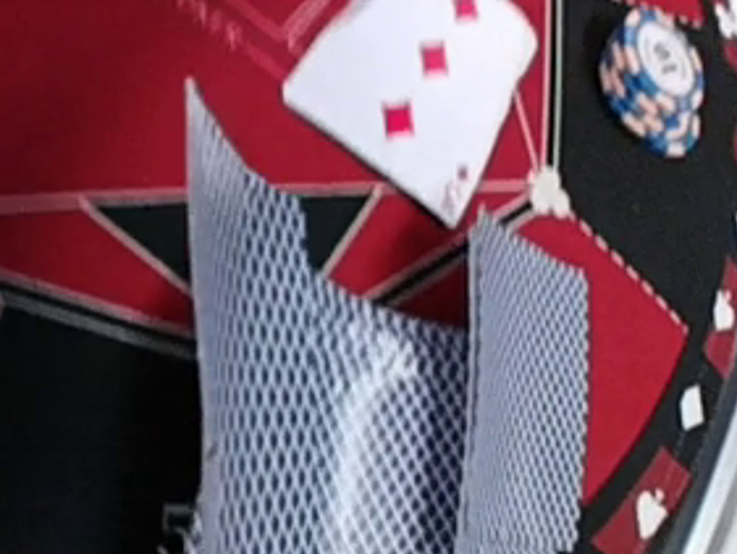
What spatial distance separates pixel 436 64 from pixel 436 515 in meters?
0.130

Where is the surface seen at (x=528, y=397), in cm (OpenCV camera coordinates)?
(4.5, 3.3, 24.4)

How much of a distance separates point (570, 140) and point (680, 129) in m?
0.054

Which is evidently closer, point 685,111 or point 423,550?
point 423,550

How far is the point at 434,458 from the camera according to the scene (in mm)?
216

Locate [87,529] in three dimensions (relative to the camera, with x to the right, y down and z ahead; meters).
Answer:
(-0.061, 0.057, 0.187)

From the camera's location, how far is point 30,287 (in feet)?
0.638

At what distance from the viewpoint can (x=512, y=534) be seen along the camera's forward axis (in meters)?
0.232

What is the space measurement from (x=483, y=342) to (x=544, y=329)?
0.039 meters

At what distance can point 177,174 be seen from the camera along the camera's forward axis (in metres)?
0.219

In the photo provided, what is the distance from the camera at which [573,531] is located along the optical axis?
0.820 ft

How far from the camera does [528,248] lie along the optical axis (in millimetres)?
257

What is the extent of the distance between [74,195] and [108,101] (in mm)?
27

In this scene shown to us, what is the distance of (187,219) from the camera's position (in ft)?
0.715

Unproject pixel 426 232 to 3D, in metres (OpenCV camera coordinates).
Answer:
(0.016, -0.012, 0.251)

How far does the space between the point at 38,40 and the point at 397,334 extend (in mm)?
118

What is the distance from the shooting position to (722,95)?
340mm

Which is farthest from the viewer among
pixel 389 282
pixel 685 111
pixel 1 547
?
pixel 685 111

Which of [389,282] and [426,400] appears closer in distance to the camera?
[426,400]

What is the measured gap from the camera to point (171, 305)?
210mm

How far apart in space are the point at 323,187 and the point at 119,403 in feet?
0.263

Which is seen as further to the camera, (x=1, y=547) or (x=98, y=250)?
(x=98, y=250)

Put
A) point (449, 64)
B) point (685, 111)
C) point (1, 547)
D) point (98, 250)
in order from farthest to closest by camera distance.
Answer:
point (685, 111) > point (449, 64) > point (98, 250) > point (1, 547)
